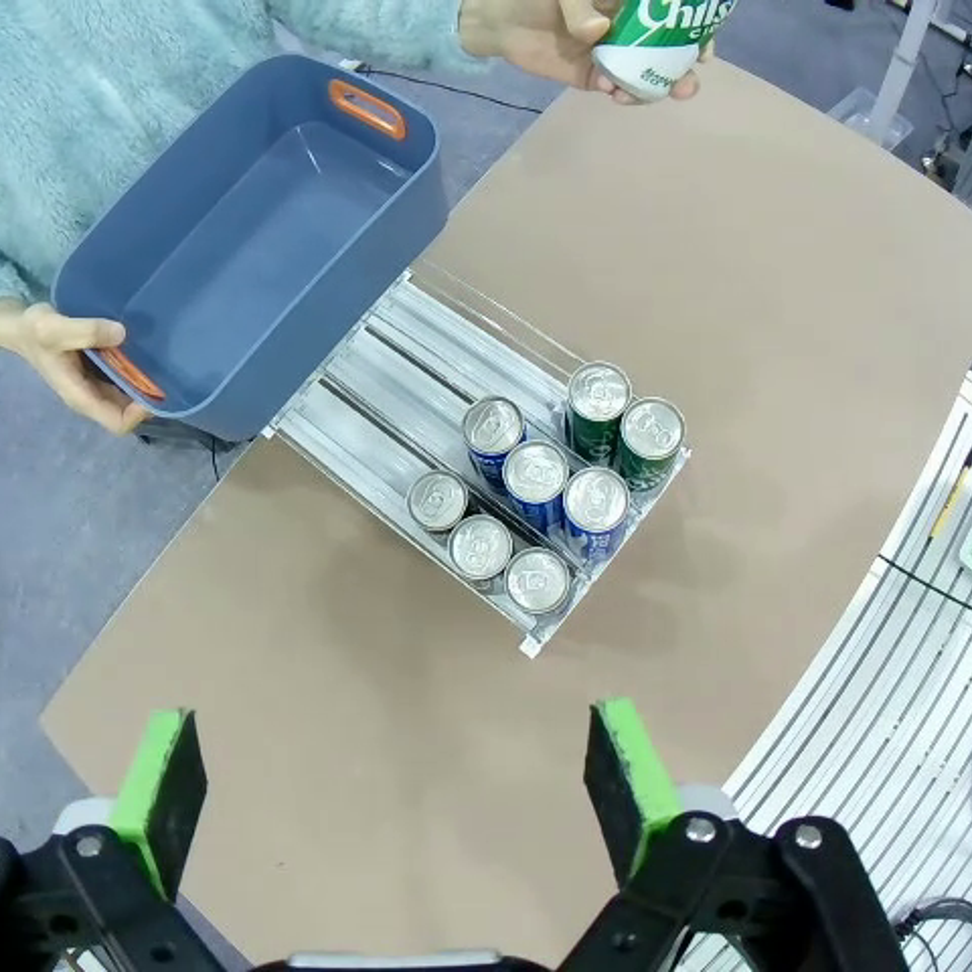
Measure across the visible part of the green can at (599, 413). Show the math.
True size ≈ 4.4 cm
Edge pixels: (567, 404), (620, 419)
Size in pixels = √((620 - 567)² + (419 - 404)²) = 55 px
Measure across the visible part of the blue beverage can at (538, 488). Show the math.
True size ≈ 4.6 cm
Edge pixels: (505, 488), (563, 488)
Size in pixels = 563 - 505 = 58 px
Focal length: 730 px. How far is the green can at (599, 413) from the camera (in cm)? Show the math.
Distance = focal length · true size / size in pixels = 730 · 4.4 / 55 = 58.4 cm
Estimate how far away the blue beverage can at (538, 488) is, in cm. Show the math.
Distance = focal length · true size / size in pixels = 730 · 4.6 / 58 = 57.9 cm
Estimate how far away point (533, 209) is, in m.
0.782
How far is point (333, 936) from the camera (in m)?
0.630
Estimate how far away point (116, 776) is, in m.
0.724
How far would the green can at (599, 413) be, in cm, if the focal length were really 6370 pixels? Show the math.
Distance = focal length · true size / size in pixels = 6370 · 4.4 / 55 = 509.6 cm
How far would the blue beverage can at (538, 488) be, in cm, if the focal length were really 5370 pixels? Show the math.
Distance = focal length · true size / size in pixels = 5370 · 4.6 / 58 = 425.9 cm
